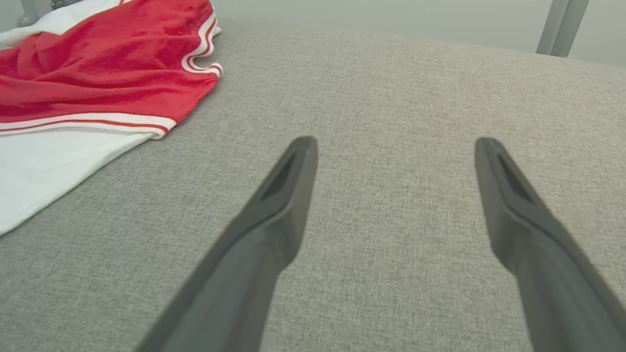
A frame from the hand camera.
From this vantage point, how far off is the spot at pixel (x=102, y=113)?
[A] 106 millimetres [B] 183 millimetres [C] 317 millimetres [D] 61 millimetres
C
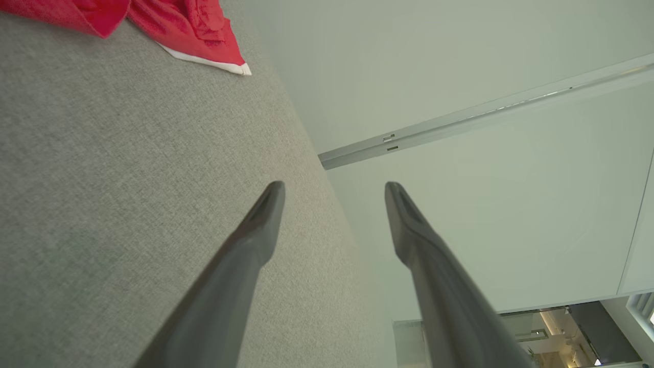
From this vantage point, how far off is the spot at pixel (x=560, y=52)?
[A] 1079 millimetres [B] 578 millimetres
B
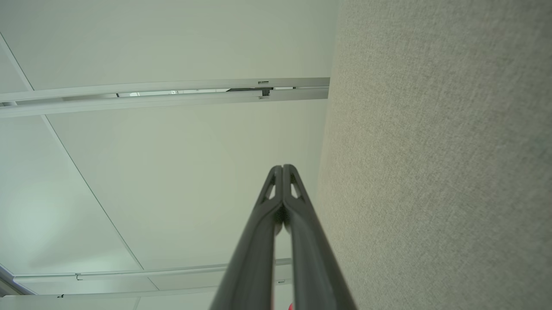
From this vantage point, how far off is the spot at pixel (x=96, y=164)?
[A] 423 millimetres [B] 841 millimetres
B
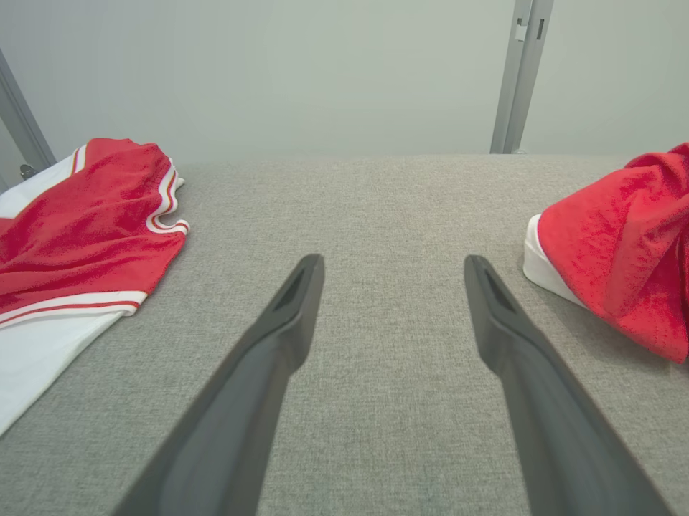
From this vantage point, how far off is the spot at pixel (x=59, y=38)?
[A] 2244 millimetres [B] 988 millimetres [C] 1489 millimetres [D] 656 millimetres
D
